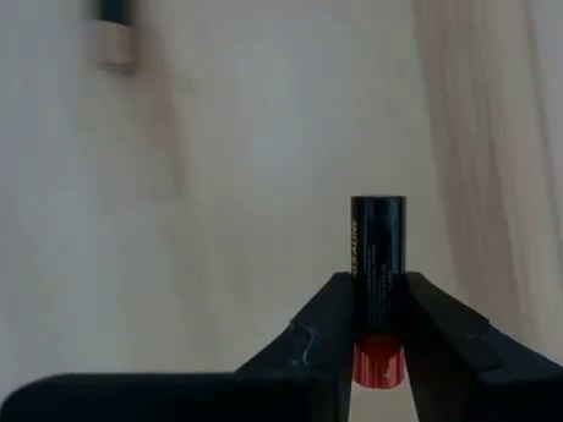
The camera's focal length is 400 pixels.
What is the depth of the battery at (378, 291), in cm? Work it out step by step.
True size ≈ 4.6 cm
Edges: (378, 196), (378, 388)
Size in pixels = 388 − 196 = 192 px
Depth = focal length × true size / size in pixels = 400 × 4.6 / 192 = 9.6 cm
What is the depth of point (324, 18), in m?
0.17
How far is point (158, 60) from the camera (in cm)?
17.0
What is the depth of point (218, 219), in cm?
17.4
